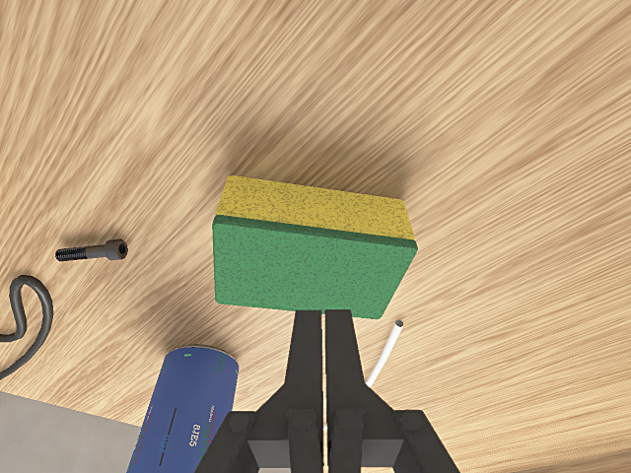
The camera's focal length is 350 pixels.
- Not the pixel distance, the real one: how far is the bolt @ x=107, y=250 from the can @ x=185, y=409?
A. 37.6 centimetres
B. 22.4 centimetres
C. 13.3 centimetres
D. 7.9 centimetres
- C
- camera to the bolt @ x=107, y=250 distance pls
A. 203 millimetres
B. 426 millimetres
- A
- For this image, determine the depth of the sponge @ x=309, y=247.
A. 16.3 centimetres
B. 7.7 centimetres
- A
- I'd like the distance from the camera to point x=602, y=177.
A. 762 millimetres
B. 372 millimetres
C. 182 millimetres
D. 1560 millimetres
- C
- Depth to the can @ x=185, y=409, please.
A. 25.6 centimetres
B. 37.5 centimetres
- A
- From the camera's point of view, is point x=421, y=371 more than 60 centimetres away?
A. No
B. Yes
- A
